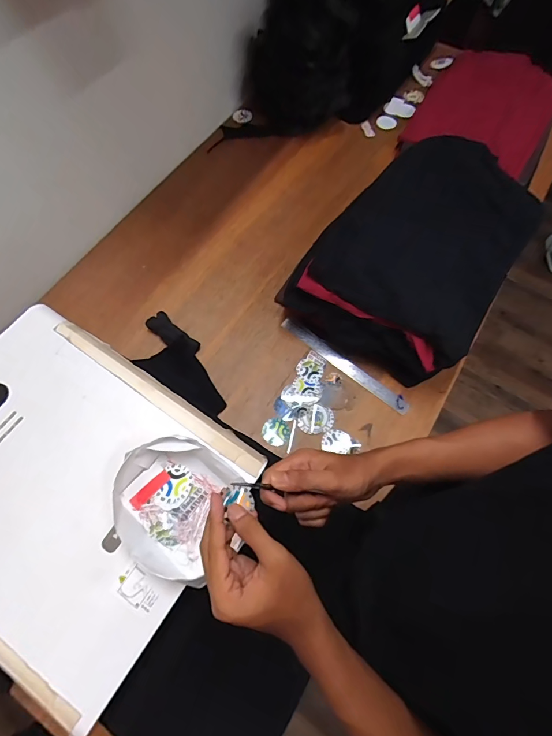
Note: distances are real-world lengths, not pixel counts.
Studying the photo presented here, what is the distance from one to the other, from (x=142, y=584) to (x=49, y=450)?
24.8 centimetres

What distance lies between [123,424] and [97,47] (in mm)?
781

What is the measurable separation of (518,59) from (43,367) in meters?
1.49

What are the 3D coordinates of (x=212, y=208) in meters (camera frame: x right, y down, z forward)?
(-0.172, -0.430, 1.006)

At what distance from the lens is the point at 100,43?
764 mm

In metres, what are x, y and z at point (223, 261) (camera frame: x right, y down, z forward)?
(-0.130, -0.261, 0.913)

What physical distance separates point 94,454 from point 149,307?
388 millimetres

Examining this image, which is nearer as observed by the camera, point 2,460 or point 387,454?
point 387,454

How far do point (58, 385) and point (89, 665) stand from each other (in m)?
0.39

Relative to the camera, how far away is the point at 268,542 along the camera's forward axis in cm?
33.8

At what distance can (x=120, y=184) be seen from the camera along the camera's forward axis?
42.08 inches

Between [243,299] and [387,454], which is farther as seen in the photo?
[243,299]

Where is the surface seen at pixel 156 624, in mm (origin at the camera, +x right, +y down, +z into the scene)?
(-157, 336, 488)

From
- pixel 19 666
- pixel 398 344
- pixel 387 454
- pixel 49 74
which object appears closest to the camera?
pixel 387 454

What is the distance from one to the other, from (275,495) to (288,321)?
51.9 centimetres

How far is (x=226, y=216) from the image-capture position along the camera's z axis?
0.97 metres

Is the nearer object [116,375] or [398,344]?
[116,375]

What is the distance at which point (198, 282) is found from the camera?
2.896ft

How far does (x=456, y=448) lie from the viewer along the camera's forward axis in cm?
42.6

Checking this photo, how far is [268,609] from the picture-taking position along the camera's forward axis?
12.52 inches

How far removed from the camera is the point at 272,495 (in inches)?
15.10

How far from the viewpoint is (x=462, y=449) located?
42.4 centimetres

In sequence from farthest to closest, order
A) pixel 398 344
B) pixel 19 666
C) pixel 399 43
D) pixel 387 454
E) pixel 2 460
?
pixel 399 43, pixel 398 344, pixel 2 460, pixel 19 666, pixel 387 454
